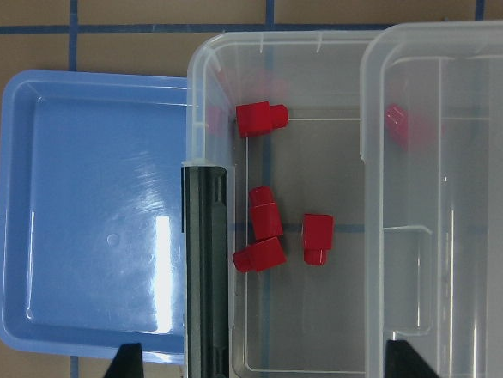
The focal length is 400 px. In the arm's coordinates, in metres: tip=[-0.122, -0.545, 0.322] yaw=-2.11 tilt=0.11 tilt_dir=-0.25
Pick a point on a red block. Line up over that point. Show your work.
Red block: at (317, 225)
Going straight down, the gripper lands at: (252, 258)
Error right in the image ≈ 0.072 m
Error up in the image ≈ 0.035 m
Image right, in the arm's axes = (cos(yaw), sin(yaw)) = (cos(-2.11), sin(-2.11)) = (-0.513, -0.858)
Image up, in the arm's axes = (-sin(yaw), cos(yaw)) = (0.858, -0.513)
Move = error right * image right + error up * image up = 0.072 * (-0.513, -0.858) + 0.035 * (0.858, -0.513) = (-0.007, -0.080) m
New position = tip + move = (-0.122, -0.545) + (-0.007, -0.080) = (-0.129, -0.625) m
Length of the move = sqrt((-0.007)^2 + (-0.080)^2) = 0.080 m
Lined up to begin with (within 0.02 m)? 0.080 >= 0.02, so no
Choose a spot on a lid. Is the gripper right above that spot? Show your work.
Lid: at (89, 277)
Going straight down, the gripper lands at: (252, 258)
Error right in the image ≈ -0.202 m
Error up in the image ≈ -0.027 m
Image right, in the arm's axes = (cos(yaw), sin(yaw)) = (cos(-2.11), sin(-2.11)) = (-0.513, -0.858)
Image up, in the arm's axes = (-sin(yaw), cos(yaw)) = (0.858, -0.513)
Move = error right * image right + error up * image up = -0.202 * (-0.513, -0.858) + (-0.027) * (0.858, -0.513) = (0.080, 0.187) m
New position = tip + move = (-0.122, -0.545) + (0.080, 0.187) = (-0.042, -0.358) m
Length of the move = sqrt(0.080^2 + 0.187^2) = 0.203 m
Lined up (within 0.02 m)? 0.203 >= 0.02, so no
